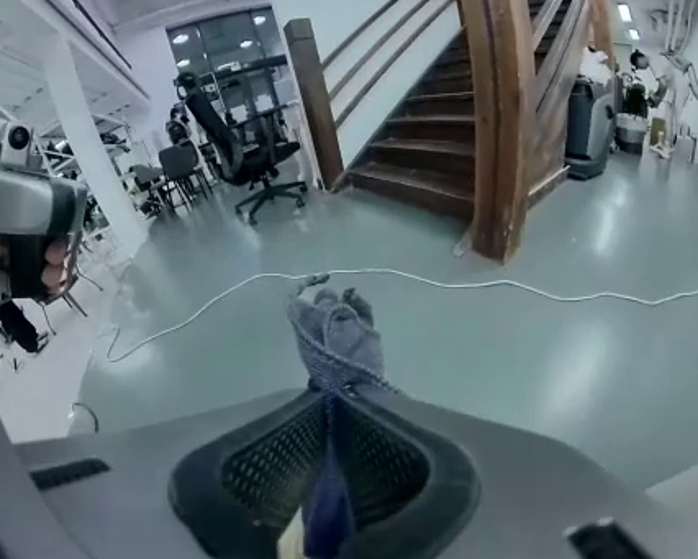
[request] Please compute the straight-line distance between the seat seen at column 233, row 153 and the point at column 451, row 207. Round it.
[reply] roughly 1.3 m
[request] From this vantage point, how far off is the point at column 176, row 217? Round it.
[reply] roughly 2.5 m
